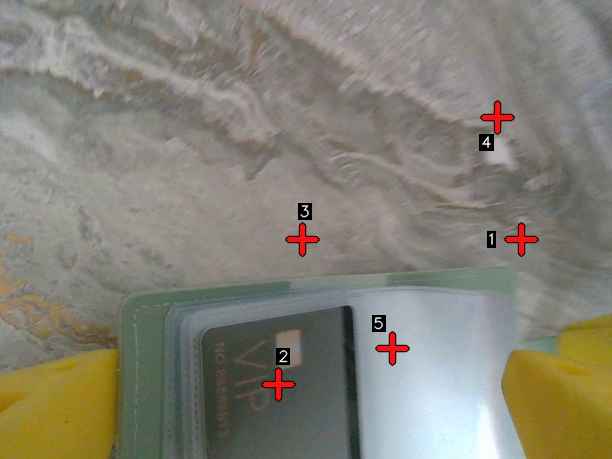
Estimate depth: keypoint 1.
~19.3 centimetres
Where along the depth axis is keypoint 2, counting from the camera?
~10.6 centimetres
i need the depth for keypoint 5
~13.2 centimetres
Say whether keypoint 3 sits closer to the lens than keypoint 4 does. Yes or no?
yes
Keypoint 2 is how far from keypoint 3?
~5.5 centimetres
